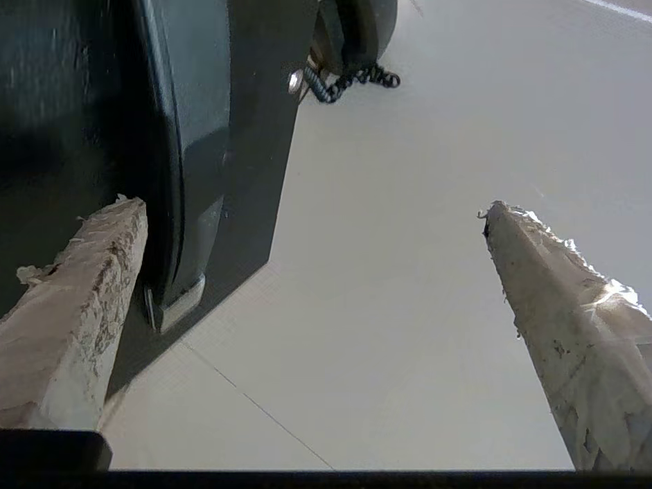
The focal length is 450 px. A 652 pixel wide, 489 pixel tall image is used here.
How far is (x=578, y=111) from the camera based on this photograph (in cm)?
46.1

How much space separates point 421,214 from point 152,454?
439 mm

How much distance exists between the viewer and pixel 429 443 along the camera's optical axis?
459 mm

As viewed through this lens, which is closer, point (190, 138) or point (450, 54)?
point (190, 138)

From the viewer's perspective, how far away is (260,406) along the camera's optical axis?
50.9 centimetres

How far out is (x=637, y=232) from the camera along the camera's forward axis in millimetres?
438

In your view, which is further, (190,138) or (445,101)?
(445,101)

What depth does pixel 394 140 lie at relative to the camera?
503 millimetres

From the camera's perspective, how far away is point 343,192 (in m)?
0.51

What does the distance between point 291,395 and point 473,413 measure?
0.623 feet

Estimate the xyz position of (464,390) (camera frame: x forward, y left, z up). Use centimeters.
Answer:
(45.7, -13.6, -14.6)

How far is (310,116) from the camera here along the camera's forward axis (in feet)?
1.74

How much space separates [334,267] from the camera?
50.3 cm

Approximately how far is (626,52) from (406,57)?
0.677 ft

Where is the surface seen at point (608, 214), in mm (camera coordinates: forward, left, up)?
(445, -264, 28)

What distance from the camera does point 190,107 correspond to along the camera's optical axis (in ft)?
0.41

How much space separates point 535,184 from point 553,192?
0.02m

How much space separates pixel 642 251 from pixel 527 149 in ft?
0.45

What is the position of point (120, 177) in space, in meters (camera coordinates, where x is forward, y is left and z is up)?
(0.138, 0.067, 0.021)

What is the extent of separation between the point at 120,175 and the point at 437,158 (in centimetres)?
40.3

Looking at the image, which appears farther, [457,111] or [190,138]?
[457,111]
